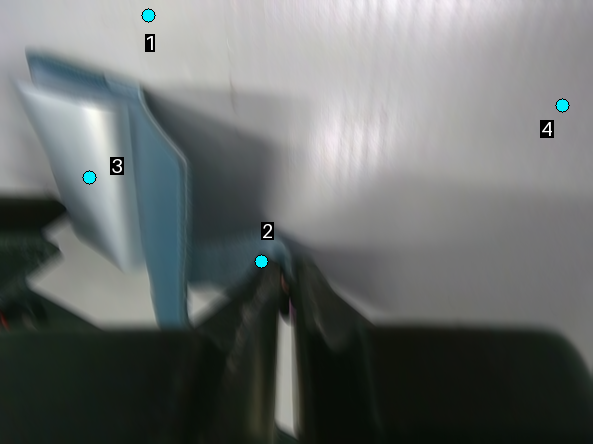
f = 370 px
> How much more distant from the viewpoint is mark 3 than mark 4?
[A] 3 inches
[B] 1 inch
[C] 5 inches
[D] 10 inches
A
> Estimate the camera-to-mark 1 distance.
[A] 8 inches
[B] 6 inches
B
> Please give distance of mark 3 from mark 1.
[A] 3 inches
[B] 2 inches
A
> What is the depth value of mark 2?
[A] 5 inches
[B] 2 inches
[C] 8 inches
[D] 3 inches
A
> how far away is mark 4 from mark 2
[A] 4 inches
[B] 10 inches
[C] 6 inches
A
